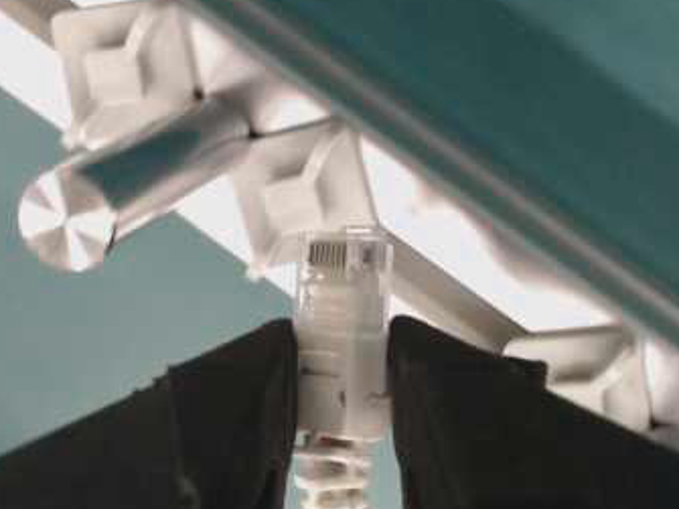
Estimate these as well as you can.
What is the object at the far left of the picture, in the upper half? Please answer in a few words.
A shiny metal cylindrical post

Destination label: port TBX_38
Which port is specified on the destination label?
The destination label specifies port TBX_38.

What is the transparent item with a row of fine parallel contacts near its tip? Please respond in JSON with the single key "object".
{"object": "network cable connector"}

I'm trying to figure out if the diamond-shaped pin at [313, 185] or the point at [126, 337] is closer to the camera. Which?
The diamond-shaped pin at [313, 185].

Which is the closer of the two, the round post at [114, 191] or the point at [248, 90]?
The round post at [114, 191].

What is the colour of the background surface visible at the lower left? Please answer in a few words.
Muted teal

